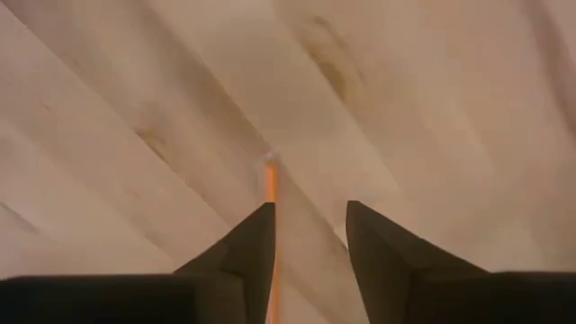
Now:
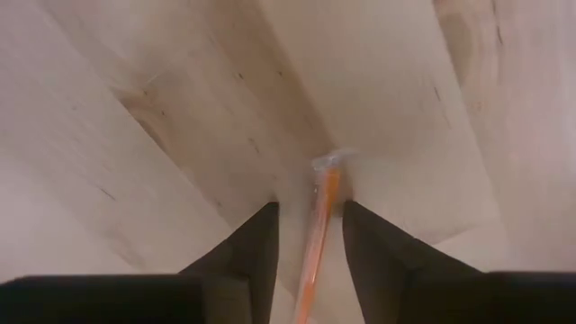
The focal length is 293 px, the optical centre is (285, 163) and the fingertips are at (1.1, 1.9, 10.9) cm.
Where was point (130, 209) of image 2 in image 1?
[149, 204]
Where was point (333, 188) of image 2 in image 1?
[274, 177]
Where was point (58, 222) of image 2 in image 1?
[104, 216]
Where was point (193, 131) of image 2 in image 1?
[182, 149]
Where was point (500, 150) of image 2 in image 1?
[383, 140]
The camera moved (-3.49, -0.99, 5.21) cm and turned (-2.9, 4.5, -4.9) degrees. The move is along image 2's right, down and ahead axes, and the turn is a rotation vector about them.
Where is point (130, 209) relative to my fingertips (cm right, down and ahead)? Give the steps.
Same point in image 1: (149, 204)
Lens distortion: small
With the camera's turn undone = (149, 204) rotated by (2.9, -4.5, 4.9) degrees = (118, 177)
Shift in y = 177 - 209 = -32 px
Pixels from centre = 177 - 163 = 14 px
Depth = (focal length * move down - pixels from centre * move ahead) / shift = (293 * (-0.99) - 14 * 5.21) / (-32) = (-290.07 - 72.94) / (-32) = -363.01 / (-32) = 11.3 cm
Right of the camera = (x - centre x) * depth / focal length = (130 - 285) * 11.3 / 293 = -6.0 cm
Down from the camera = (y - centre y) * depth / focal length = (209 - 163) * 11.3 / 293 = 1.8 cm
From the fingertips = (right, down, depth) - fingertips = (-6.0, 1.8, 11.3) - (1.1, 1.9, 10.9) = (-7.1, -0.1, 0.4) cm
Between the fingers? no
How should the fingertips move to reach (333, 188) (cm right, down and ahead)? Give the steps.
Same point in image 1: (274, 177)
Lens distortion: small
With the camera's turn undone = (274, 177) rotated by (2.9, -4.5, 4.9) degrees = (250, 160)
Shift in x = 250 - 333 = -83 px
Pixels from centre = 250 - 285 = -35 px
Depth = (focal length * move right - pixels from centre * move ahead) / shift = (293 * (-3.49) - (-35) * 5.21) / (-83) = (-1022.57 - (-182.35)) / (-83) = -840.22 / (-83) = 10.1 cm
Right of the camera = (x - centre x) * depth / focal length = (333 - 285) * 10.1 / 293 = 1.7 cm
Down from the camera = (y - centre y) * depth / focal length = (188 - 163) * 10.1 / 293 = 0.9 cm
From the fingertips = (right, down, depth) - fingertips = (1.7, 0.9, 10.1) - (1.1, 1.9, 10.9) = (0.6, -1.0, -0.8) cm
Between the fingers? maybe
